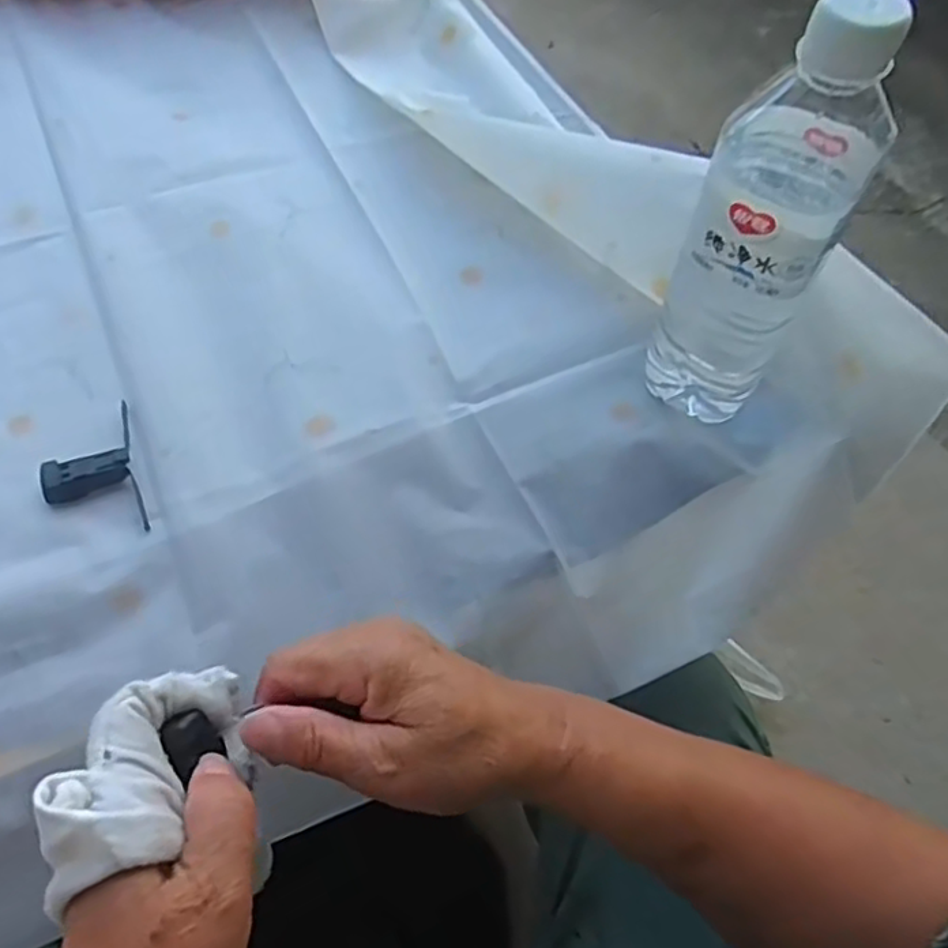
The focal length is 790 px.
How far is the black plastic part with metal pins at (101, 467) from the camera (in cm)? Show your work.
Edge pixels: (124, 400), (148, 532)
Actual span ≈ 7.3 cm
Apparent span = √((148 − 124)² + (532 − 400)²) = 134 px
Distance = focal length × actual span / apparent span = 790 × 7.3 / 134 = 43.0 cm
